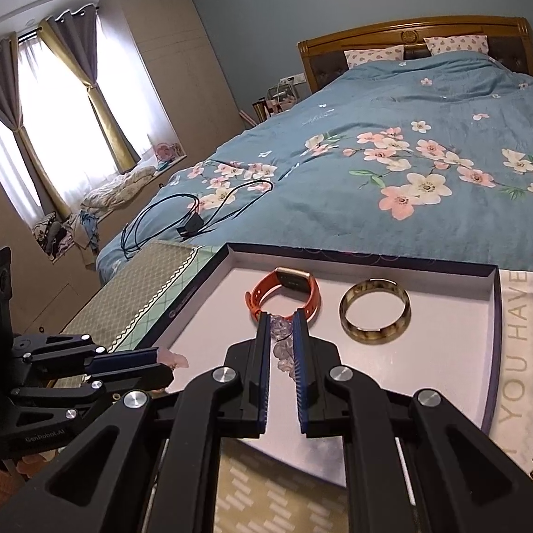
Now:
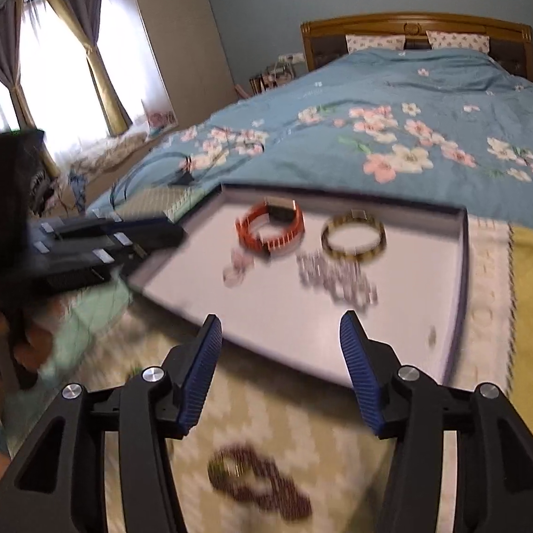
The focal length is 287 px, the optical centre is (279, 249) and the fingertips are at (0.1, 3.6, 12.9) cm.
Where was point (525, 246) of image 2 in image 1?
out of view
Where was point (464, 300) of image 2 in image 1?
[497, 378]
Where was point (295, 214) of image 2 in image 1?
[309, 285]
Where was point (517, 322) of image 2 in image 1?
out of view
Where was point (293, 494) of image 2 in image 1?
out of view
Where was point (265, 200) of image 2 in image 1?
[276, 268]
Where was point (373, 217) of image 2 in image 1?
[395, 284]
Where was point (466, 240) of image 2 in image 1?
[499, 303]
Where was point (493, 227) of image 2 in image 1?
[525, 279]
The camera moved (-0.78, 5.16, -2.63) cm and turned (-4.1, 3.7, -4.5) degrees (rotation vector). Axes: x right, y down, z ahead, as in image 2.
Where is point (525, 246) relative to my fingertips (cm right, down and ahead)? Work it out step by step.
Same point in image 1: out of view, so can't triangulate
Estimated depth: about 19.7 cm
Right of the camera: about 23.4 cm
Down from the camera: about -0.3 cm
From the fingertips = (right, down, depth) - fingertips = (23.4, -0.3, 19.7) - (0.1, 3.6, 12.9) = (23.3, -3.9, 6.8) cm
Between the fingers? no
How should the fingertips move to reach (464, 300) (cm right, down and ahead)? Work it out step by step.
Same point in image 1: (497, 378)
Lens distortion: too large to triangulate
Estimated depth: about 16.1 cm
Right of the camera: about 12.4 cm
Down from the camera: about 3.4 cm
From the fingertips = (right, down, depth) - fingertips = (12.4, 3.4, 16.1) - (0.1, 3.6, 12.9) = (12.3, -0.2, 3.2) cm
Between the fingers? no
